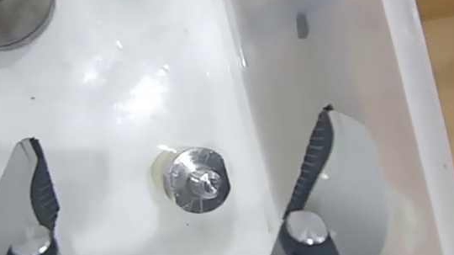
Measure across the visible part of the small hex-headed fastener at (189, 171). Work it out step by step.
Actual span ≈ 2.4 cm
Opposite edges: (187, 148), (195, 213)
Span in pixels = sqrt((195 - 187)^2 + (213 - 148)^2) = 65 px
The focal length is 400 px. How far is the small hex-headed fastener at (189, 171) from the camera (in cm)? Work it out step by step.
Depth = focal length * actual span / span in pixels = 400 * 2.4 / 65 = 14.8 cm
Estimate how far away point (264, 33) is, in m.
0.180
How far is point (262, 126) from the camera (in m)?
0.201
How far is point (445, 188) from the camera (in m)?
0.109
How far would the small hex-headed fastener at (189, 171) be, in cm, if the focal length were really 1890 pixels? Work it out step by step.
Depth = focal length * actual span / span in pixels = 1890 * 2.4 / 65 = 69.8 cm
